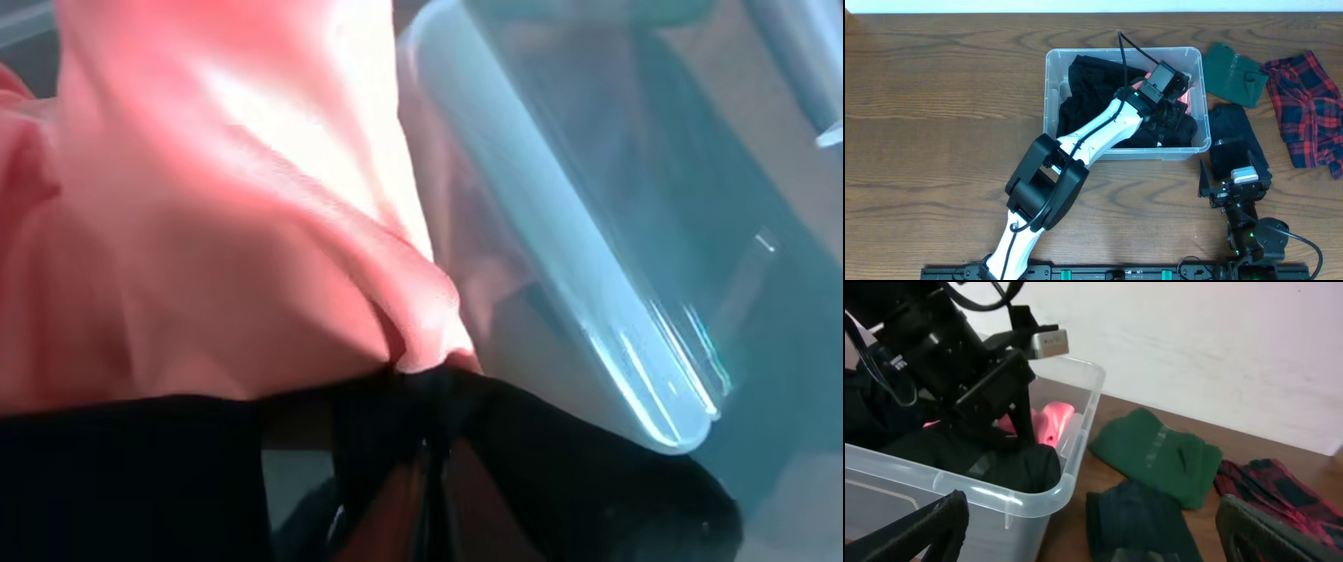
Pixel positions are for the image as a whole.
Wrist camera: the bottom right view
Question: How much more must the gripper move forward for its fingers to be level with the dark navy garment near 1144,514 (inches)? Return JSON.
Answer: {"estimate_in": 5.1}

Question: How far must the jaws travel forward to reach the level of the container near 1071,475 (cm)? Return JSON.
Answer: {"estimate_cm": 6.0}

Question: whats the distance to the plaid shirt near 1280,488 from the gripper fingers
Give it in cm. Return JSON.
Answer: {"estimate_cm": 41.3}

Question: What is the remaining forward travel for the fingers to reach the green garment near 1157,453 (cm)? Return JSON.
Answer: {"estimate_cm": 23.8}

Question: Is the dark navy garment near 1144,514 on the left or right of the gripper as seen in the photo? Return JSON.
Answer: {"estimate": "right"}

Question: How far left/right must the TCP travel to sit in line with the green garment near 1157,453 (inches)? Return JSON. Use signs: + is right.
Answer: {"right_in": 3.6}

